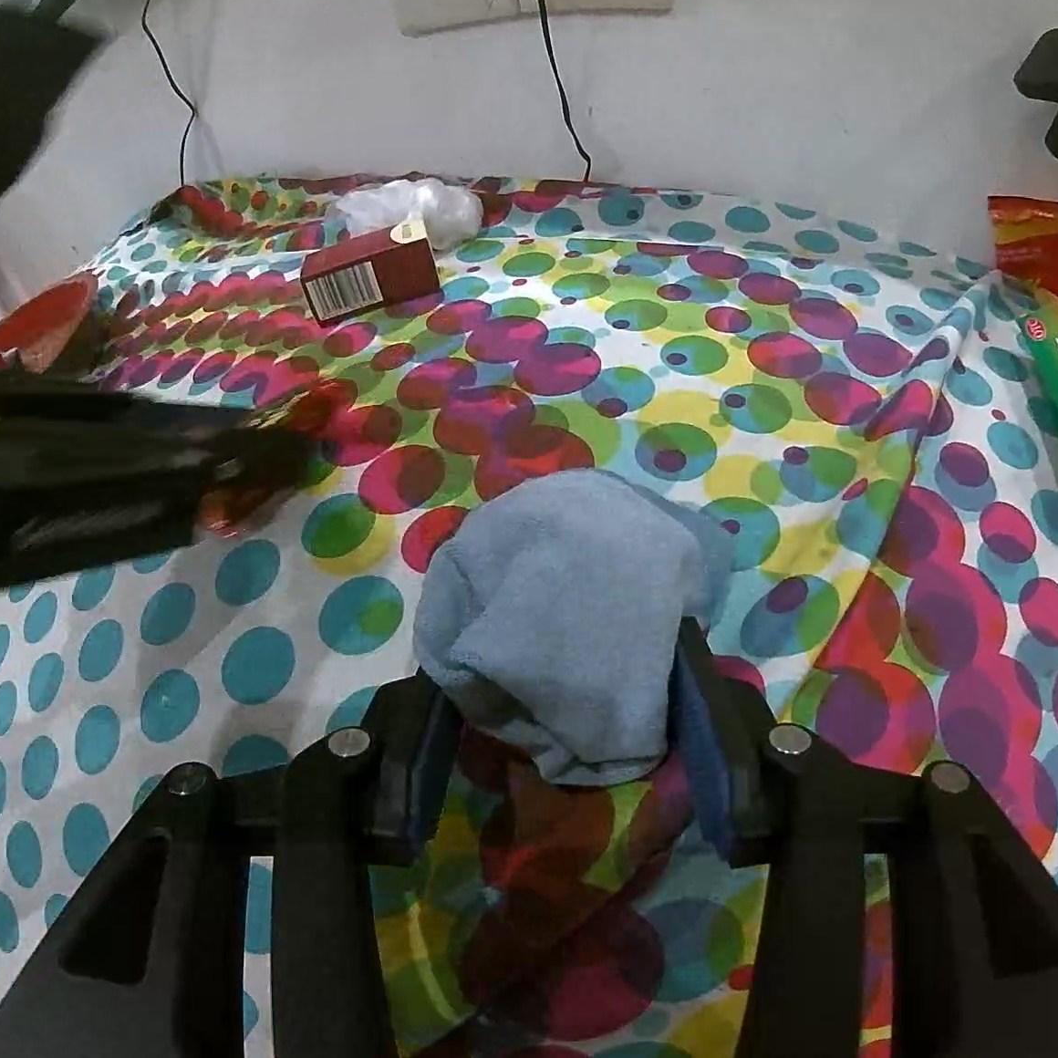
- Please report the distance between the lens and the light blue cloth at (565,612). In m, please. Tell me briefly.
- From the viewpoint of this photo, the light blue cloth at (565,612) is 0.095 meters away.
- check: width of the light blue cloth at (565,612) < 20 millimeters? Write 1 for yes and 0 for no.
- 0
